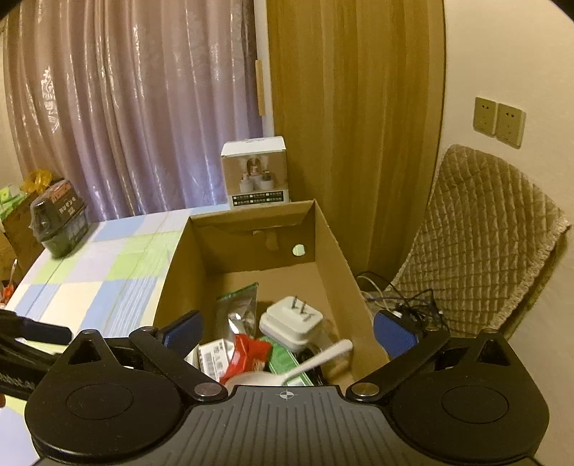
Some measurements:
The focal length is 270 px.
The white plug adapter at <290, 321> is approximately 63 mm in width.
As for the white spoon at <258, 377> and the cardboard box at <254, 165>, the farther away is the cardboard box.
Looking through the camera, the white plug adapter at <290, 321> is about 303 mm away.
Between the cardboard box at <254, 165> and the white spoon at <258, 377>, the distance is 401 mm.
